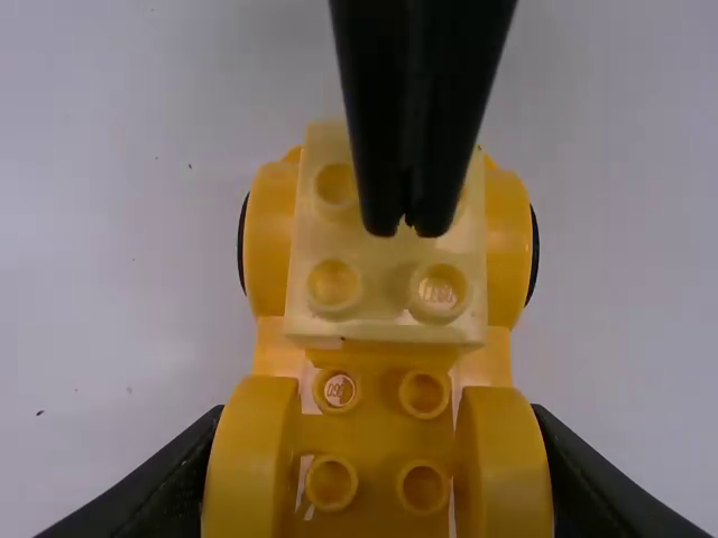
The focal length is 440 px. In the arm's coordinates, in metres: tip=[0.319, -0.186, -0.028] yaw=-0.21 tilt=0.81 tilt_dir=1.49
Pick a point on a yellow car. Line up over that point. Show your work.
Yellow car: pixel (376, 438)
Going straight down, the gripper lands at: (376, 431)
Offset right in the image ≈ 0.003 m
Offset up in the image ≈ -0.001 m
Image right, in the arm's axes = (cos(yaw), sin(yaw)) = (cos(-0.21), sin(-0.21)) = (0.978, -0.208)
Image up, in the arm's axes = (-sin(yaw), cos(yaw)) = (0.208, 0.978)
Move = offset right × image right + offset up × image up = 0.003 × (0.978, -0.208) + (-0.001) × (0.208, 0.978) = (0.003, -0.002) m
Target = tip + move = (0.319, -0.186) + (0.003, -0.002) = (0.322, -0.188) m
Length of the move = √(0.003² + (-0.002)²) = 0.004 m
Lined up before moving (within 0.02 m)? 0.004 < 0.02, so yes
